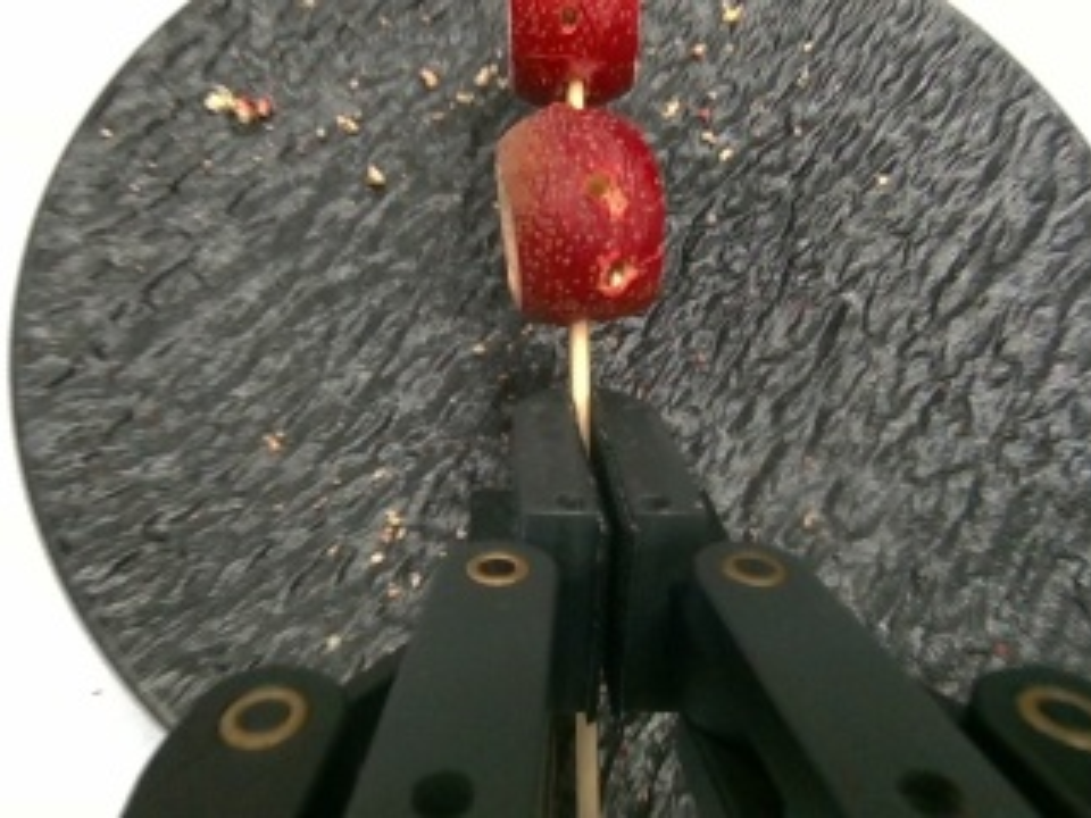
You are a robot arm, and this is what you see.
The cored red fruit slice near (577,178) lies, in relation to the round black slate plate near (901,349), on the left side of it in the image.
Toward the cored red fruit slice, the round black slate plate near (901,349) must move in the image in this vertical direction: up.
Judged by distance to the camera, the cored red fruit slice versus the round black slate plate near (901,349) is closer.
